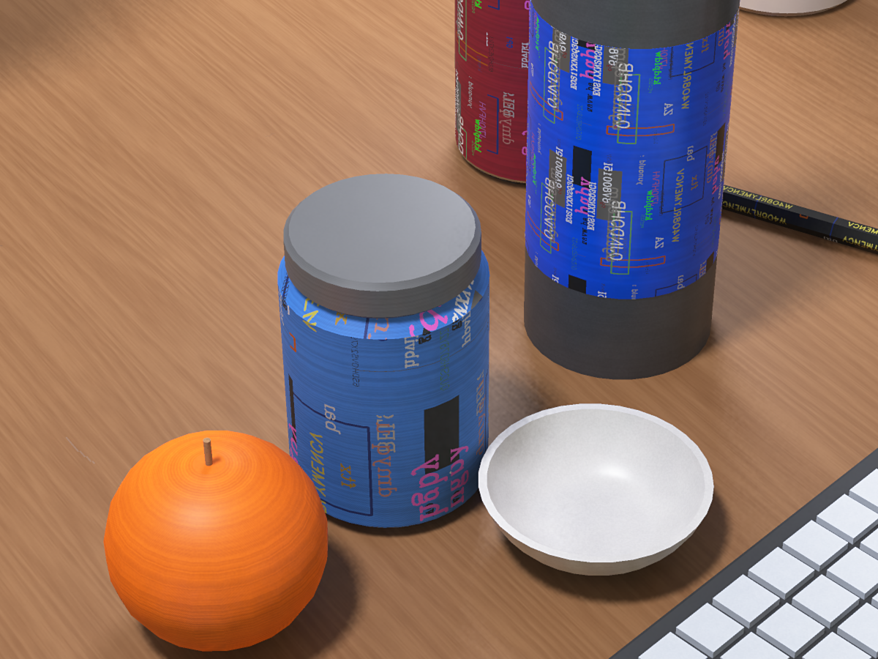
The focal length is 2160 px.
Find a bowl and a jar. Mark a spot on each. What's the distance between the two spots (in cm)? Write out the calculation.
Bowl: pixel (595, 488), depth ≈ 79.3 cm
Jar: pixel (386, 348), depth ≈ 72.4 cm
Gap in the image plane ≈ 9.1 cm
Depth gap = 79.3 - 72.4 = 6.9 cm
Distance = sqrt(gap in the image plane^2 + depth gap^2) = sqrt(9.1^2 + 6.9^2) = 11.4 cm
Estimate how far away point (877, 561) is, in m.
0.74
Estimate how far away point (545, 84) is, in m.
0.79
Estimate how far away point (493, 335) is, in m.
0.87
